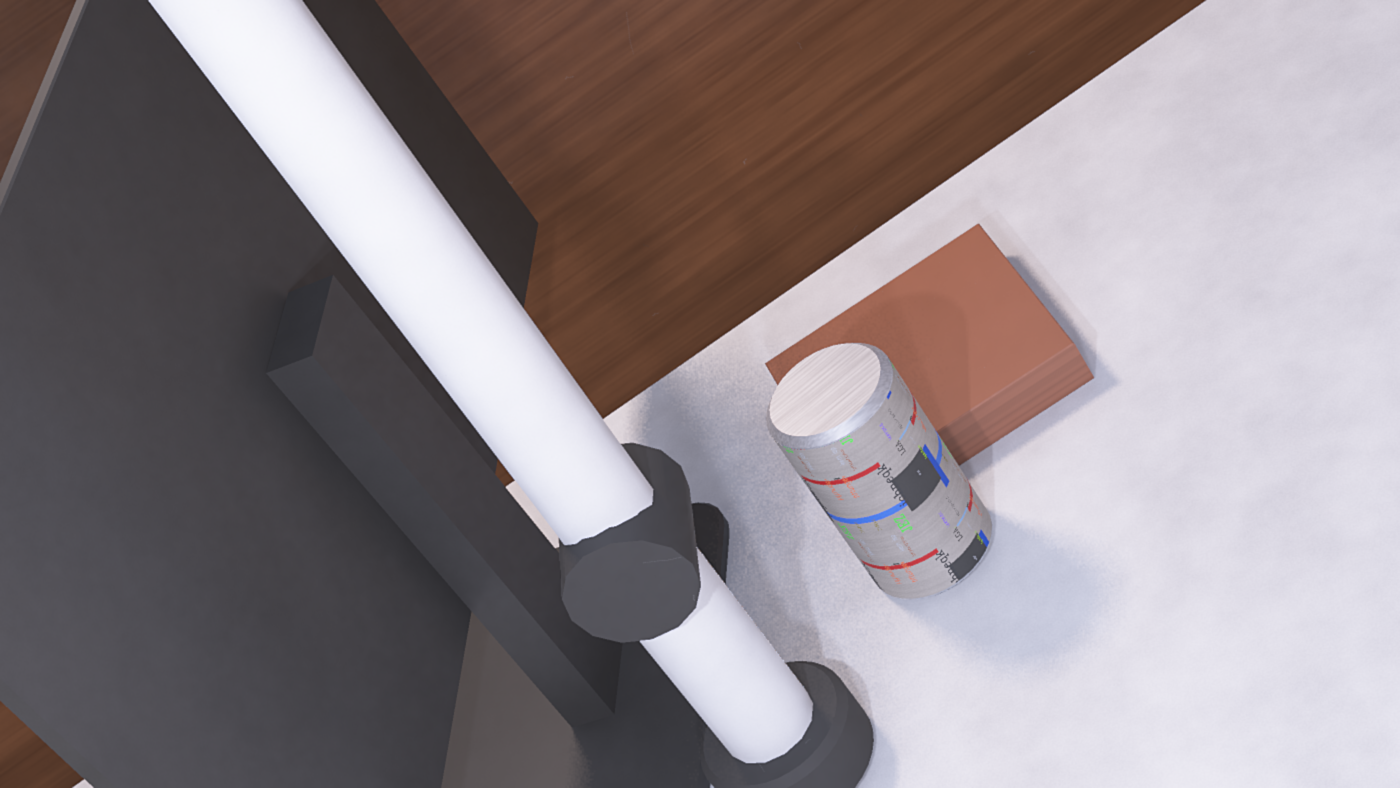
As far as I can tell, the can at x=879, y=470 is 1.2 meters from the camera.
Relative to the camera, point x=51, y=774 sits at a depth of 1.7 meters.
Measured in 3D, the distance from point x=709, y=639 to point x=901, y=199 is 0.6 meters.
Of point x=829, y=105 and point x=380, y=422, the camera is closer to point x=380, y=422.
Point x=709, y=639 sits 1.1 meters from the camera.
The real-world distance between point x=51, y=774 and the can at x=879, y=470 is approximately 0.8 meters.
From point x=882, y=315 to point x=380, y=422 it is 0.3 meters.
